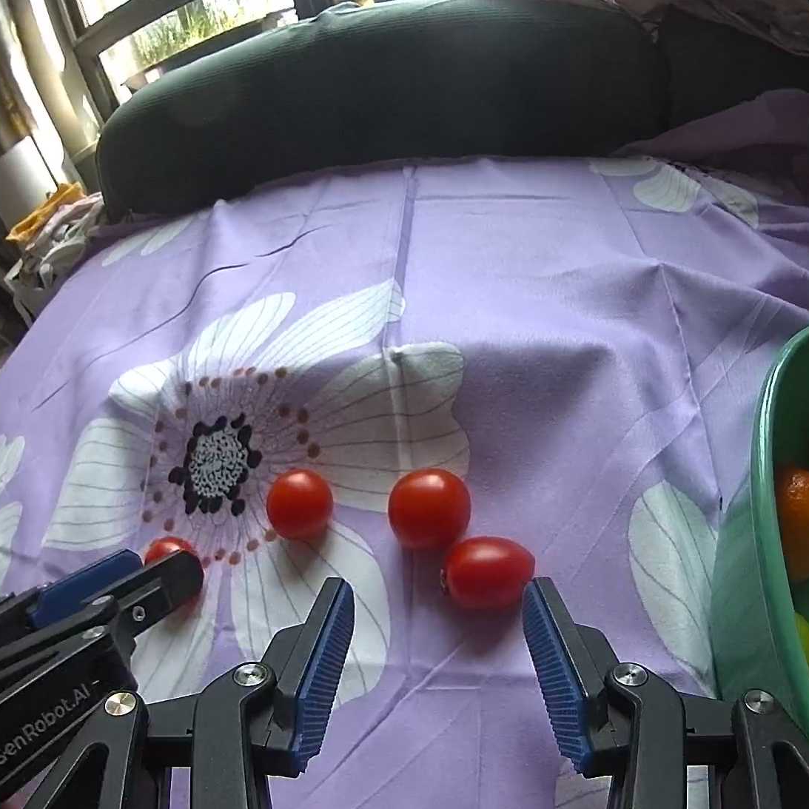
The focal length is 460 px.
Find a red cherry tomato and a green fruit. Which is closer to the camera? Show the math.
Red cherry tomato: pixel (429, 506), depth ~ 16.2 cm
Green fruit: pixel (807, 630), depth ~ 10.7 cm
Comparison: 10.7 < 16.2
Closer to the camera: green fruit
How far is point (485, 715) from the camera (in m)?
0.14
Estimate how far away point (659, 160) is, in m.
0.32
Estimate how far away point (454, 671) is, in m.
0.15
